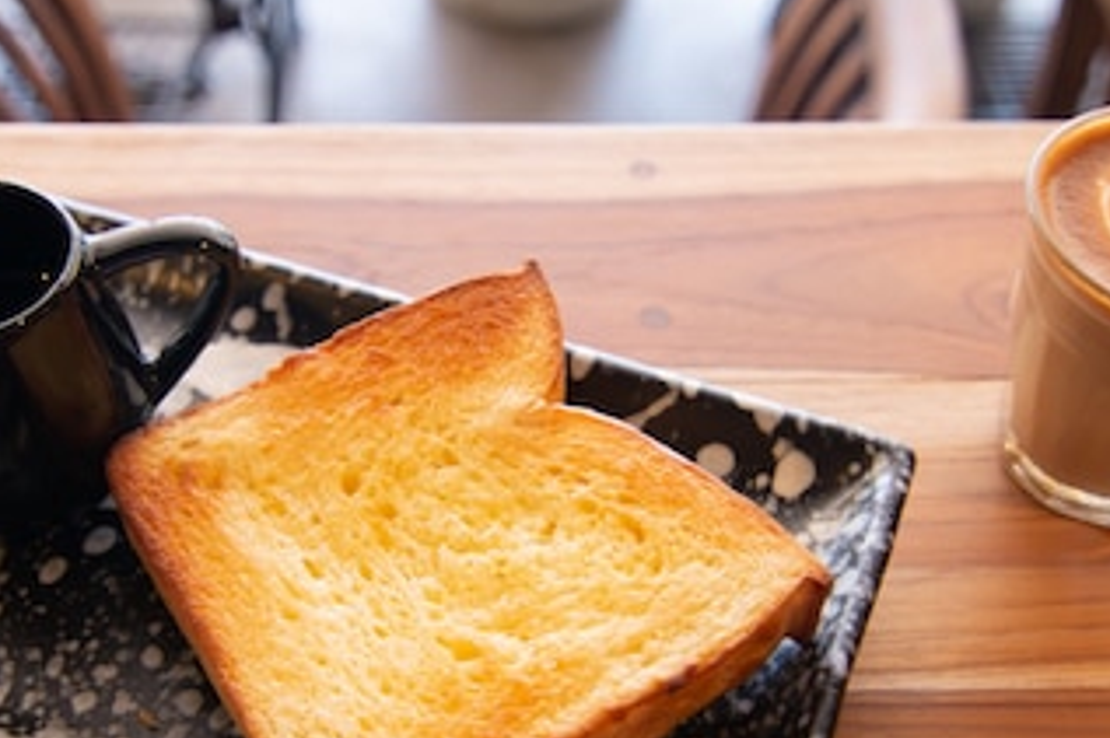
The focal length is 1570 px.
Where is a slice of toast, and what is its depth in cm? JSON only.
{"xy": [446, 575], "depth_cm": 30.2}
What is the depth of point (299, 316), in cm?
35.8
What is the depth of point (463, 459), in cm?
31.8
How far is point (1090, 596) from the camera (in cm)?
32.8
